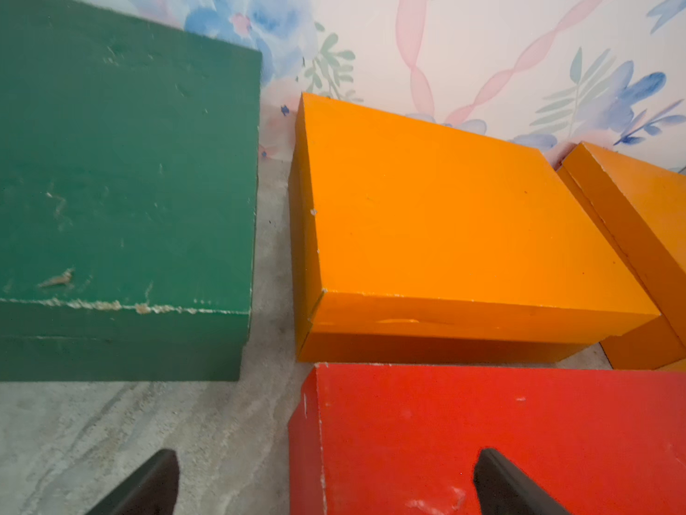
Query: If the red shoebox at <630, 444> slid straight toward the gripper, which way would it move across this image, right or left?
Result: Left
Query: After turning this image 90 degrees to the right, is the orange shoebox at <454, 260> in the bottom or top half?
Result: Bottom
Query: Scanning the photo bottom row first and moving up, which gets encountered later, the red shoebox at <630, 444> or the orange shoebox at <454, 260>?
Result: The orange shoebox
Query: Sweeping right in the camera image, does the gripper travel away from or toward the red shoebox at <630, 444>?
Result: Toward
